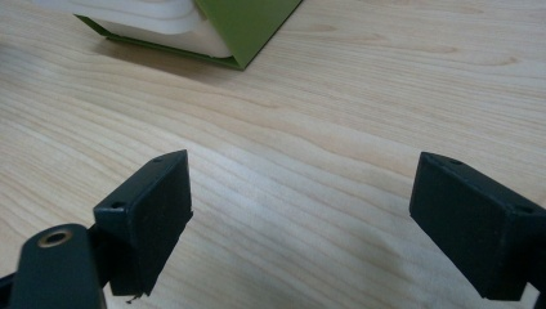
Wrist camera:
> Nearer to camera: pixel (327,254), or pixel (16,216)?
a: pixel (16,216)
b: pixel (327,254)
b: pixel (327,254)
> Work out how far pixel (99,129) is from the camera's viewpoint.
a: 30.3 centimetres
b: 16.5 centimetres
b: 16.5 centimetres
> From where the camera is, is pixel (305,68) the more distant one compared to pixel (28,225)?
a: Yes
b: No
a: Yes
